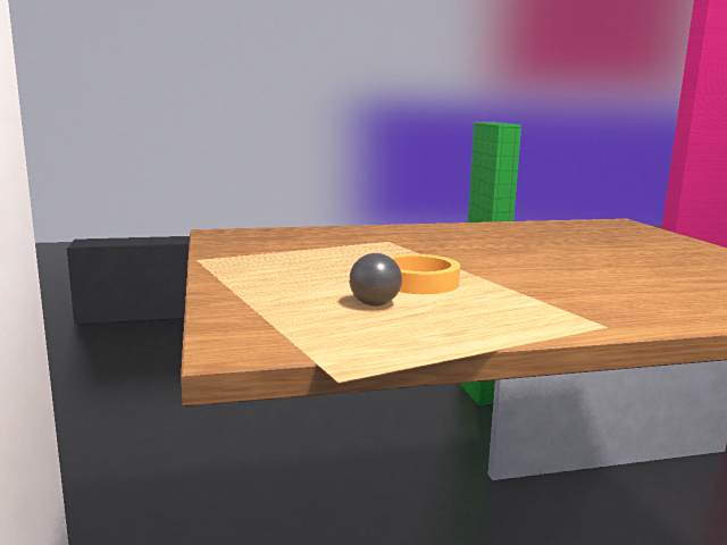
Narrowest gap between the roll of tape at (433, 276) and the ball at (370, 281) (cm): 3.0
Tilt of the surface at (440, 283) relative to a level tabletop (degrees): 90
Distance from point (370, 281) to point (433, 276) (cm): 10.2
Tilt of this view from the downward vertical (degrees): 75
